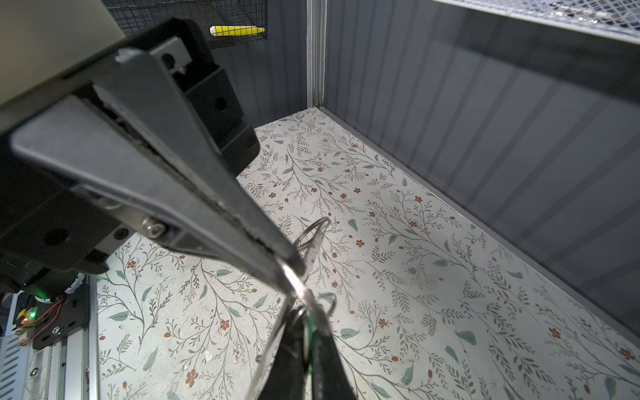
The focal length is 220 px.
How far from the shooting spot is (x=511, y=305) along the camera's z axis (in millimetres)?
389

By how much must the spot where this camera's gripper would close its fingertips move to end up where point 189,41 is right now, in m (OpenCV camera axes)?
(-0.052, -0.114, 0.005)

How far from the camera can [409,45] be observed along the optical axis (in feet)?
1.667

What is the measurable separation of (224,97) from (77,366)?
0.484 m

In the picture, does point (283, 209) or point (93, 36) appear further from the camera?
point (283, 209)

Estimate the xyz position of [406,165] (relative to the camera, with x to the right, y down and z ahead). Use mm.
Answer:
(284, -80, 648)

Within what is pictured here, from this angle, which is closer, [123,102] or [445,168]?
[123,102]

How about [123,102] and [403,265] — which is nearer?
[123,102]

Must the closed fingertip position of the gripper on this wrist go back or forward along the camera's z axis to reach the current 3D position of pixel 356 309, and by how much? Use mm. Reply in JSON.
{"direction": "forward", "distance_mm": 294}

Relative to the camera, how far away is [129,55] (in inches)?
2.97

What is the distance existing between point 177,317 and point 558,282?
27.30 inches

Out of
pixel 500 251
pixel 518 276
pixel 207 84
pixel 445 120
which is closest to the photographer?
pixel 207 84

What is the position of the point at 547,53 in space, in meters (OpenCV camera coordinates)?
(0.360, -0.199, 0.337)

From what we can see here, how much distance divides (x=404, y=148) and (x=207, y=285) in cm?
57.9

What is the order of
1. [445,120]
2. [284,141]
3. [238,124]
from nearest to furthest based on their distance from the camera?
[238,124] → [445,120] → [284,141]

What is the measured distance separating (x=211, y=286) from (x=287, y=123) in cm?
53.2

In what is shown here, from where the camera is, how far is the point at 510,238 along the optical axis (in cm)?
48.0

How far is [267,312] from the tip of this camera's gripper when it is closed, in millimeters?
331

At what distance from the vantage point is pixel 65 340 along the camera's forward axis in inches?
14.54

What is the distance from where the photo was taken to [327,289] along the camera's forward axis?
0.411 metres

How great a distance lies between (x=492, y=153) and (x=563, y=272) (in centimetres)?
24.6

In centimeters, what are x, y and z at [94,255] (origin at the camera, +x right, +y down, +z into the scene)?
(-9.7, 2.6, 10.2)

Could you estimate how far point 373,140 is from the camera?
2.375ft

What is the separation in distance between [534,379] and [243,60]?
877 millimetres

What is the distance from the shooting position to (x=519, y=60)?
365 millimetres

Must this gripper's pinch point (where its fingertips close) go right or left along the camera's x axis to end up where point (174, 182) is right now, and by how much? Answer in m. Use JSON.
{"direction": "left", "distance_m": 0.034}

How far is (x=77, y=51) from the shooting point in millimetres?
80
